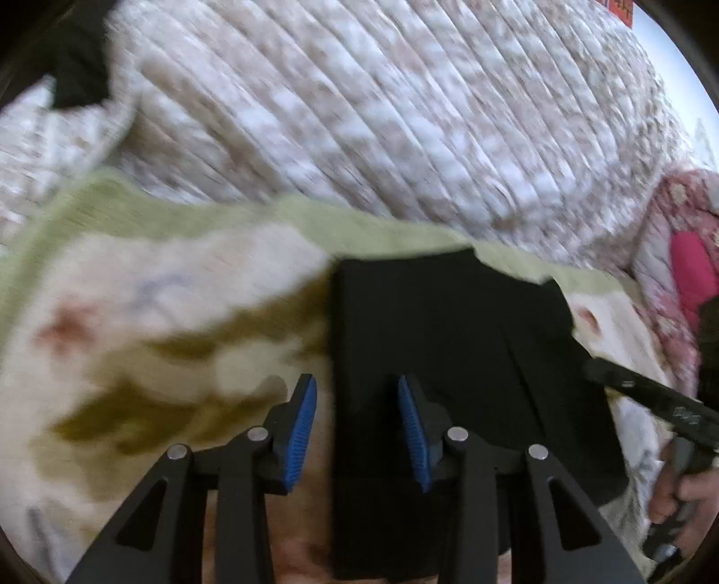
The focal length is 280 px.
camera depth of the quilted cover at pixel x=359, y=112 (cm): 22
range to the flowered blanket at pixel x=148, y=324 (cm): 12
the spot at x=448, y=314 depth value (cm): 16
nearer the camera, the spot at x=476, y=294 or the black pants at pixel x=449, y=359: black pants at pixel x=449, y=359
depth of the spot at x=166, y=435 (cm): 10
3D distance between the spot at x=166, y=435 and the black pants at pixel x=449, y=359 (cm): 15
